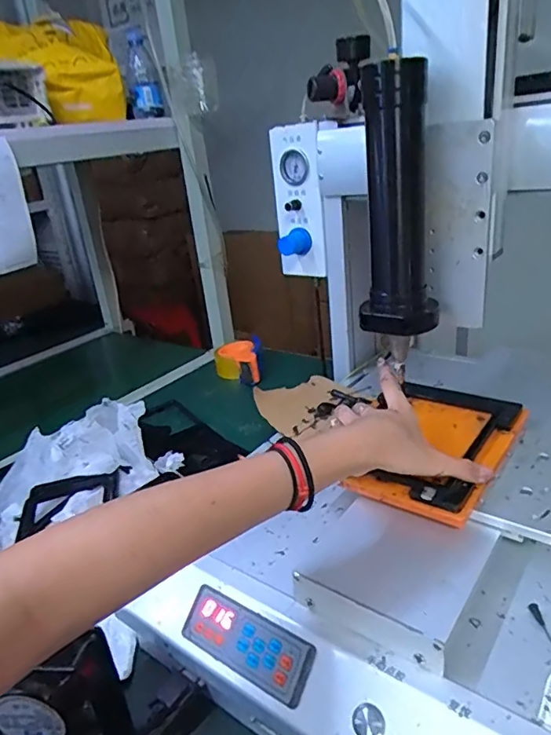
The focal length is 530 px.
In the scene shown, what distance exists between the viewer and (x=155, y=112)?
1.091 m

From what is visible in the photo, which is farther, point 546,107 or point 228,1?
point 228,1

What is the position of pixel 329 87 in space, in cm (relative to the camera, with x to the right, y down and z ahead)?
(6.5, -33.9, 63.7)

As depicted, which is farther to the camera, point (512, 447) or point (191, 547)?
point (512, 447)

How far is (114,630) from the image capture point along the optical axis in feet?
1.749

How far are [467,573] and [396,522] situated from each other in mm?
71

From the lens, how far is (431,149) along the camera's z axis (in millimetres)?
499

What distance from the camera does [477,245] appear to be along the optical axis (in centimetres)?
51.6

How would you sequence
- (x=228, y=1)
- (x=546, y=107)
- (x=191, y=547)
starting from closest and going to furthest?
(x=191, y=547)
(x=546, y=107)
(x=228, y=1)

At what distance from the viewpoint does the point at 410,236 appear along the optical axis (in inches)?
20.11

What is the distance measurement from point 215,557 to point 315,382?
350mm

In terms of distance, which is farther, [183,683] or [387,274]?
[387,274]

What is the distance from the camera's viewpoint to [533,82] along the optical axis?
1.693 ft

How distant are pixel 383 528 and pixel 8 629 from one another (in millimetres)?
287

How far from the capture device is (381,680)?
354 millimetres

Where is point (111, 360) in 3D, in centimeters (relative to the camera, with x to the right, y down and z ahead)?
(-50.2, -2.3, 160.4)

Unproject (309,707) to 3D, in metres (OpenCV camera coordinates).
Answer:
(0.024, 0.238, 0.368)

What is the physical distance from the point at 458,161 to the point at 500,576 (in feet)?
1.203

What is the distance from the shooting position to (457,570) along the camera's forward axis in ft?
1.279

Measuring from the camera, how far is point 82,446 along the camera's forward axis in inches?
29.42

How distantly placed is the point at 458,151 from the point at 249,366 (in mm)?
666

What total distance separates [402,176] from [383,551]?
33.1cm

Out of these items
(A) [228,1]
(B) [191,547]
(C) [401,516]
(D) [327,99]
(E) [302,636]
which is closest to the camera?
(B) [191,547]
